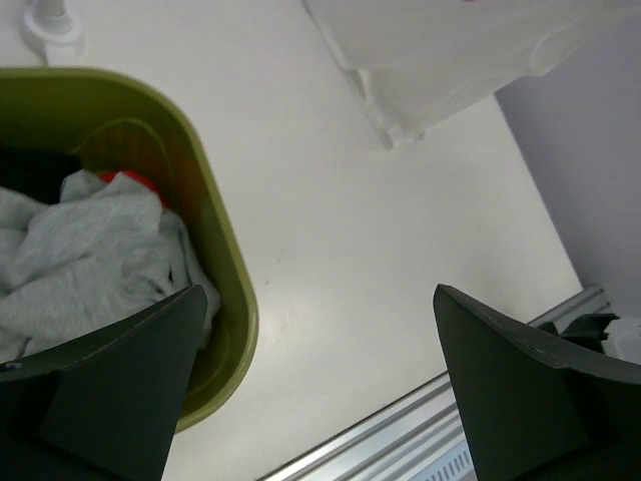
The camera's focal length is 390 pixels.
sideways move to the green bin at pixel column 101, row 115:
left by 0.187 meters
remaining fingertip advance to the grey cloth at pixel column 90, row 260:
0.074 meters
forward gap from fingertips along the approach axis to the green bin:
0.214 meters
